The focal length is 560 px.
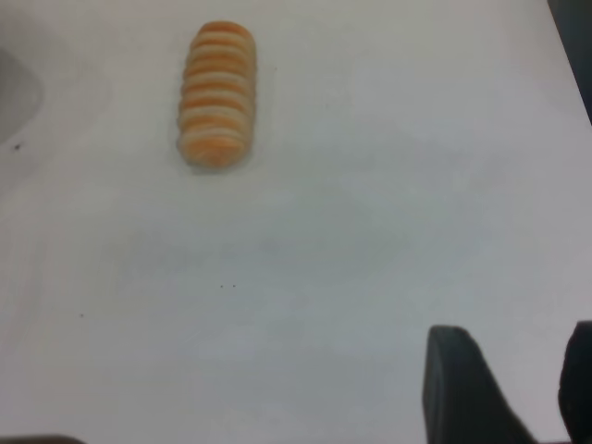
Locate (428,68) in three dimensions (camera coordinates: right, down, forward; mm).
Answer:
(132, -152, 544)

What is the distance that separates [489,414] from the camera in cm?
9.0

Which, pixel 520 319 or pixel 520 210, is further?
pixel 520 210

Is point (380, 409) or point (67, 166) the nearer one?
point (380, 409)

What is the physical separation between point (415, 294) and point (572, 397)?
12.58 inches

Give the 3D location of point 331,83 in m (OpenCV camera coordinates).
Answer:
(0.038, -0.136, 0.535)

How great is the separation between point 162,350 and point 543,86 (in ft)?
1.37

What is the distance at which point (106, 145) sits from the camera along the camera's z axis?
49.9cm

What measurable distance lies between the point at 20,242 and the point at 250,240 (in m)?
0.18

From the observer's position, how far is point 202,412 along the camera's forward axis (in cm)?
40.1

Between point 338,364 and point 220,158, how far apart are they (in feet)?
0.63

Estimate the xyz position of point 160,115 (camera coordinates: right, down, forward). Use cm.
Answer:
(-11.9, -10.2, 51.5)

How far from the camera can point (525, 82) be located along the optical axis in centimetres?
53.7

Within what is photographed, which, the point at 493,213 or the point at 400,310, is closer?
the point at 400,310

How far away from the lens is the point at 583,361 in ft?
0.39

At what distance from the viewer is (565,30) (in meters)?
0.57

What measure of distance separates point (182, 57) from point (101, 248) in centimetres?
20.8

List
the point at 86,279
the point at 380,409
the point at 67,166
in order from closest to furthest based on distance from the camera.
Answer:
the point at 380,409, the point at 86,279, the point at 67,166

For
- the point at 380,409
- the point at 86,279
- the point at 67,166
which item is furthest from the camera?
the point at 67,166

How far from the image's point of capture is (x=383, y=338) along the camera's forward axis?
1.399 feet

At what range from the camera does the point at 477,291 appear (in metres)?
0.44

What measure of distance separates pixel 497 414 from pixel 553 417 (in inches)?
14.41

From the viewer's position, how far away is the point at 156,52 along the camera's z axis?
21.58 inches
